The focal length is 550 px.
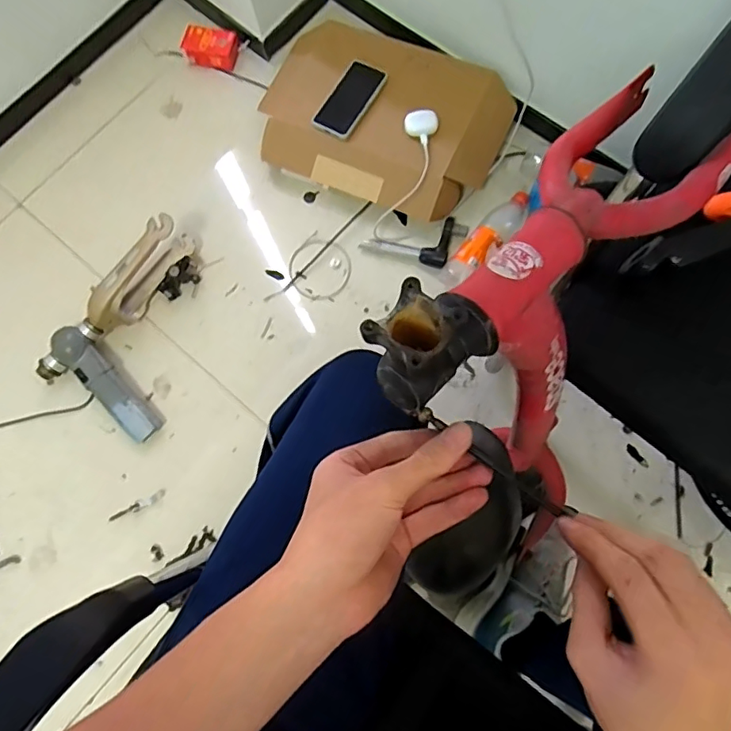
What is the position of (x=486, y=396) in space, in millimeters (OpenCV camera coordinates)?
(210, 53, 961)

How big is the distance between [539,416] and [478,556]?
0.159m

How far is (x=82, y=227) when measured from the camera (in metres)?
1.074

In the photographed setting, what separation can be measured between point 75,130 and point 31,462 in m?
0.686

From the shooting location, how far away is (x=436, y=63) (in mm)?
1032

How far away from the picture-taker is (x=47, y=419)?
1012mm

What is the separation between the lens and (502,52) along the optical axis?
102.8 centimetres

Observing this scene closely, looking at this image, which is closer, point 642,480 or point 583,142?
point 583,142

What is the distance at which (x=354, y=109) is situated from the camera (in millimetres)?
1030

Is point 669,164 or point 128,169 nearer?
point 669,164

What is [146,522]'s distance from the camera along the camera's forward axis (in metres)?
0.956

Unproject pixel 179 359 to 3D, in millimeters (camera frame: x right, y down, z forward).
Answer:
(-349, -11, 1037)

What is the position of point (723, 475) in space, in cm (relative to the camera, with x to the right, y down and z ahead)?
(32.9, 10.1, 50.8)

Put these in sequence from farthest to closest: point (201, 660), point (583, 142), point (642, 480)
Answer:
point (642, 480) → point (583, 142) → point (201, 660)

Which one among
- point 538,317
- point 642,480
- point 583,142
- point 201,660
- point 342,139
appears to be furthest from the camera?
point 342,139

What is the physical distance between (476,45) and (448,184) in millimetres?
279

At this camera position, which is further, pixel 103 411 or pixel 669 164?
pixel 103 411

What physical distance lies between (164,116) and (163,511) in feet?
2.629

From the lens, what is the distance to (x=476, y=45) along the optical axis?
1.058 m

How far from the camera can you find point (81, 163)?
1.136m

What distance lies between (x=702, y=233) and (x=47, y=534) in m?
1.061

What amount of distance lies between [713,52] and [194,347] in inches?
34.89

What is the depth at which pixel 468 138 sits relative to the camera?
1012mm
